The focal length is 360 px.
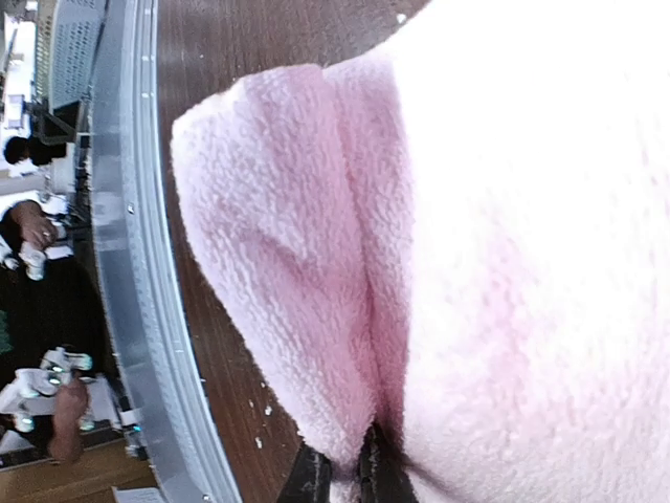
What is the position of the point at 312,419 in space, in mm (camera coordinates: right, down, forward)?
(-6, 38, 73)

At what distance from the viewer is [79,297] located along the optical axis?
0.758 metres

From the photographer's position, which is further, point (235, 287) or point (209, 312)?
point (209, 312)

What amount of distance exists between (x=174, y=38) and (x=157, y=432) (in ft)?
1.536

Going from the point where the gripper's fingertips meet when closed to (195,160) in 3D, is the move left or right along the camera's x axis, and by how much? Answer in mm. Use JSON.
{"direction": "left", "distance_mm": 32}

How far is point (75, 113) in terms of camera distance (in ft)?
2.312

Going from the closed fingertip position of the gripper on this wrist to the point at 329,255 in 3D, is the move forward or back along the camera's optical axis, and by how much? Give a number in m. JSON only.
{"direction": "back", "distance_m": 0.018}

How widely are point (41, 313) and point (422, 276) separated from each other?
0.963 meters

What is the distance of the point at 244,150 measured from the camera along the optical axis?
67 mm

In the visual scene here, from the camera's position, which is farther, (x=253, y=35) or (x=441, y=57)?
(x=253, y=35)

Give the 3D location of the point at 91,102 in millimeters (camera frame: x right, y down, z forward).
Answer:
(-538, -318, 592)

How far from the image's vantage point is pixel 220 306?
17.2 cm

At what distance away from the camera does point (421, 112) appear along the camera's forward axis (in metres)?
0.075

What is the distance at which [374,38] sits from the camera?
0.085 metres

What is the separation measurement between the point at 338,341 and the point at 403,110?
5.4 centimetres

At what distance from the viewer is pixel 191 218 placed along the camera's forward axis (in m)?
0.071

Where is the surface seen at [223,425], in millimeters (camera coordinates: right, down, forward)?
(-75, 114, 201)

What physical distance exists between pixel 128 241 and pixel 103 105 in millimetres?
291

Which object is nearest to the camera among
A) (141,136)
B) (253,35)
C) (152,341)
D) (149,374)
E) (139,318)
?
(253,35)

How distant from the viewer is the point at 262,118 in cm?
6.6

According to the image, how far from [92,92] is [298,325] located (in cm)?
81.3

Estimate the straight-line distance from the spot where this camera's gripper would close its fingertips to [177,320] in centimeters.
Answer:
18.1

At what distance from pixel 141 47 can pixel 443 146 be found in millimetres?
329

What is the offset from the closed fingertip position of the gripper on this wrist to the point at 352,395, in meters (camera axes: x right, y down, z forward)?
(0.001, -0.022, -0.018)

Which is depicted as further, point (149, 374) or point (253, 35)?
point (149, 374)

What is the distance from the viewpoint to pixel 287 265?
7.2 cm

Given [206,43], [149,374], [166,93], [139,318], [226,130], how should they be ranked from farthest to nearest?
[149,374] > [139,318] > [166,93] > [206,43] > [226,130]
